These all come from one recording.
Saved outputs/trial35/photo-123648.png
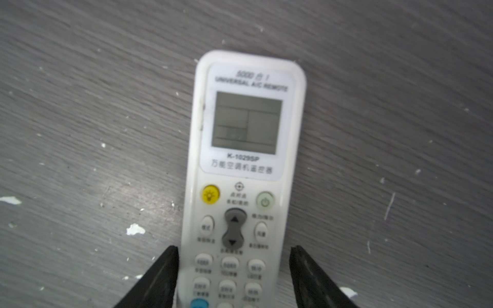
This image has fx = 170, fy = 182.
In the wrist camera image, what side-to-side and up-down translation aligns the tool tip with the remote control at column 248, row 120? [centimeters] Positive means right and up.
(0.7, 6.6)

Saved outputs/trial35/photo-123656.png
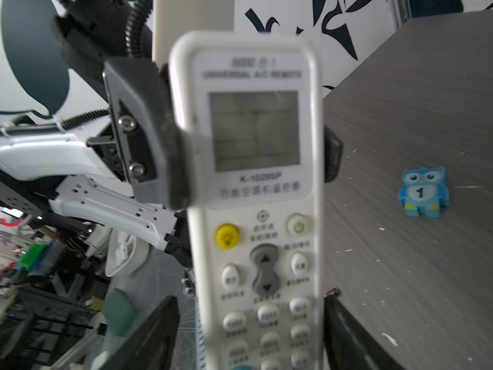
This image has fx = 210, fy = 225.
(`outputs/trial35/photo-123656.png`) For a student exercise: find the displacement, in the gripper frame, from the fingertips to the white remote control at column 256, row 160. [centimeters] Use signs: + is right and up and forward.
(0.3, 6.4, 0.3)

